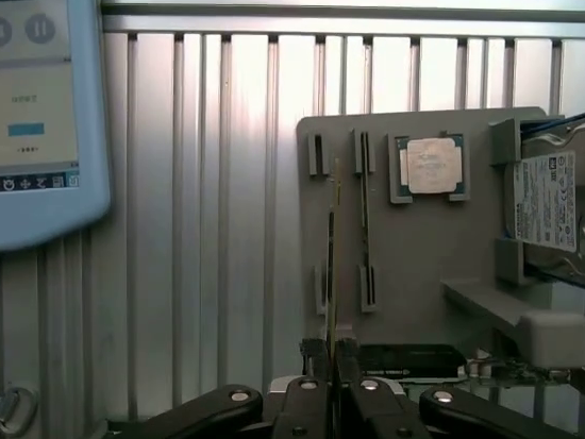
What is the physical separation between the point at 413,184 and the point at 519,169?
78 millimetres

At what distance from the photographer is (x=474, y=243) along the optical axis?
0.345 m

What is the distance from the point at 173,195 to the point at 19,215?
116 mm

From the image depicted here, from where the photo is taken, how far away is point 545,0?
34.2 cm

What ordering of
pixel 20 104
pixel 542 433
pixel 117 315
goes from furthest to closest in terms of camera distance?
pixel 117 315, pixel 20 104, pixel 542 433

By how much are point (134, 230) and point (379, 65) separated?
250 mm

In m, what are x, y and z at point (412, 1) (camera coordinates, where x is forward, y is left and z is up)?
(0.345, -0.100, 0.182)

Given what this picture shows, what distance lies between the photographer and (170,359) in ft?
1.192

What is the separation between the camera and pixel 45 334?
36.6cm

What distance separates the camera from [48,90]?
328 mm

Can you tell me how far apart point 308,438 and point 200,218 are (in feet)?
0.964

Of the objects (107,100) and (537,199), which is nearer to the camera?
(537,199)

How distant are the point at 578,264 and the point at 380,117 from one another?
17.8cm

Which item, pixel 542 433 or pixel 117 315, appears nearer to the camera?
pixel 542 433

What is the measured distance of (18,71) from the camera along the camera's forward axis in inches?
12.93

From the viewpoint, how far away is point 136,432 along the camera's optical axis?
8.3 centimetres

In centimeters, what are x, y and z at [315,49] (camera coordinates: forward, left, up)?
(35.3, -1.9, 14.4)

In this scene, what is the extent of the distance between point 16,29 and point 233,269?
0.255m

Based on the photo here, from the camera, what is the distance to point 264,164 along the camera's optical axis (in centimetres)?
35.5

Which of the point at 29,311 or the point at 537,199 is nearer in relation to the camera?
the point at 537,199

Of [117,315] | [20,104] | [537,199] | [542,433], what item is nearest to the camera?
[542,433]

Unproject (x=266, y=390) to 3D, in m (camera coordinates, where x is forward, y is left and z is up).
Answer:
(0.363, 0.022, -0.148)

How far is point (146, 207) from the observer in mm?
359
